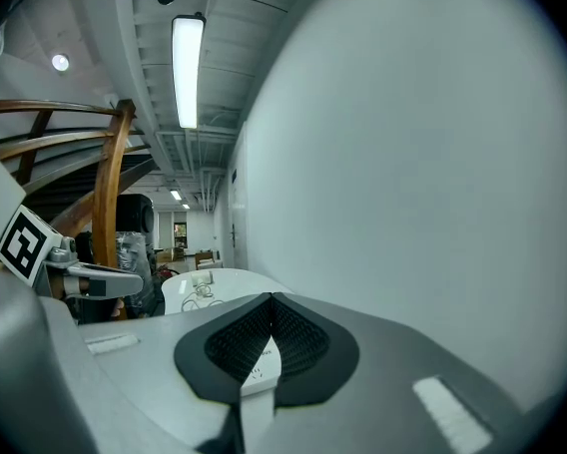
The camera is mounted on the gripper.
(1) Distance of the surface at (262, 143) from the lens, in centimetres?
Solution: 90.8
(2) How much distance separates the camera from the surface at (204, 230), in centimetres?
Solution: 375.0
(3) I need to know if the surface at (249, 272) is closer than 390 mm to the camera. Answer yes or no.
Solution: no
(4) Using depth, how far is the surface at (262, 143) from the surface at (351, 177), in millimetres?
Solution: 756
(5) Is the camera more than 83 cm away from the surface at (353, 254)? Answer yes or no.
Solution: no
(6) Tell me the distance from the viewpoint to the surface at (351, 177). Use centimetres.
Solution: 36.8
